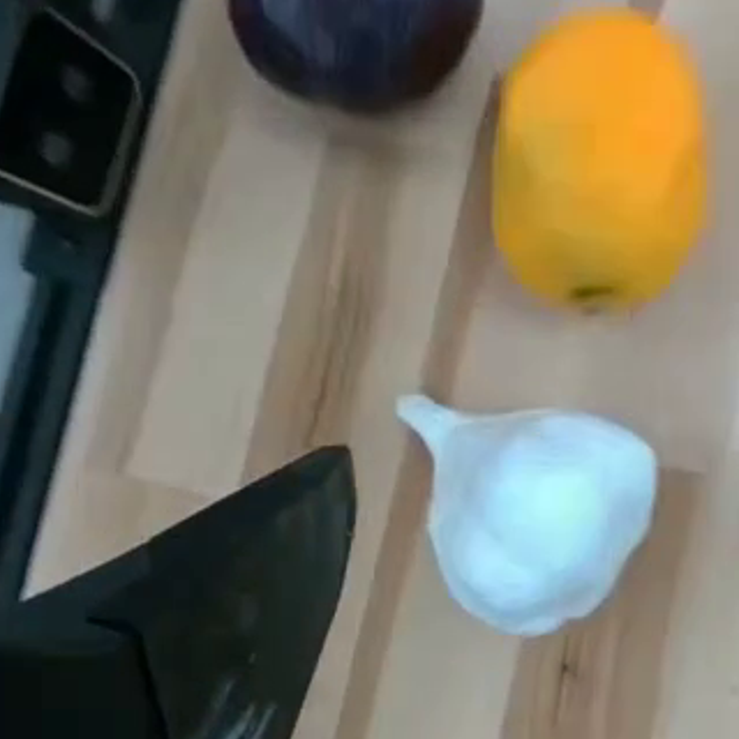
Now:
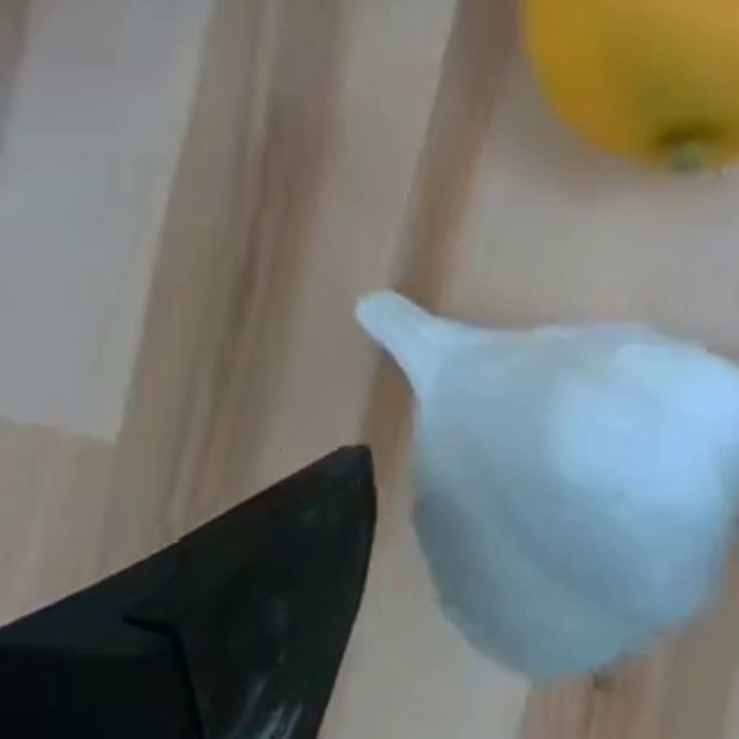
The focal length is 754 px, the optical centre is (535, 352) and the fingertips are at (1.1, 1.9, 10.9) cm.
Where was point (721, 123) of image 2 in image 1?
[608, 286]
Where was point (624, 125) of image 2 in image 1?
[554, 287]
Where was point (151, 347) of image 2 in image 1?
[260, 434]
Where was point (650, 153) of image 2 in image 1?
[570, 304]
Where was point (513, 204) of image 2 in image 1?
[497, 335]
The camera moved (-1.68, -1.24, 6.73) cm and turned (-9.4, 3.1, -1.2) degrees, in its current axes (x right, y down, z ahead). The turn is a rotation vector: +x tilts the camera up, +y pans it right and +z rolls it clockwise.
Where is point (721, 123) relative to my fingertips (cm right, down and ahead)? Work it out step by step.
Match in image 1: (608, 286)
Lens distortion: small
Corrected for the turn = (608, 286) rotated by (9.4, -3.1, 1.2) degrees = (571, 160)
Disparity in x = 571 - 721 = -150 px
Pixels from centre = 571 - 535 = 36 px
Depth = (focal length × move right - pixels from centre × move ahead) / disparity = (754 × (-1.68) - 36 × 6.73) / (-150) = (-1266.72 - 242.28) / (-150) = -1509 / (-150) = 10.1 cm
Right of the camera = (x - centre x) × depth / focal length = (721 - 535) × 10.1 / 754 = 2.5 cm
Down from the camera = (y - centre y) × depth / focal length = (123 - 352) × 10.1 / 754 = -3.1 cm
From the fingertips = (right, down, depth) - fingertips = (2.5, -3.1, 10.1) - (1.1, 1.9, 10.9) = (1.4, -5.0, -0.8) cm
Between the fingers? no
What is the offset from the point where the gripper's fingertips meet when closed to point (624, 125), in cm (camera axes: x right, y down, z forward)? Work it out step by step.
Match in image 1: (554, 287)
Lens distortion: small
Corrected for the turn = (554, 287) rotated by (9.4, -3.1, 1.2) degrees = (516, 159)
Disparity in x = 516 - 624 = -108 px
Pixels from centre = 516 - 535 = -19 px
Depth = (focal length × move right - pixels from centre × move ahead) / disparity = (754 × (-1.68) - (-19) × 6.73) / (-108) = (-1266.72 - (-127.87)) / (-108) = -1138.85 / (-108) = 10.5 cm
Right of the camera = (x - centre x) × depth / focal length = (624 - 535) × 10.5 / 754 = 1.2 cm
Down from the camera = (y - centre y) × depth / focal length = (125 - 352) × 10.5 / 754 = -3.2 cm
From the fingertips = (right, down, depth) - fingertips = (1.2, -3.2, 10.5) - (1.1, 1.9, 10.9) = (0.1, -5.1, -0.4) cm
Between the fingers? no
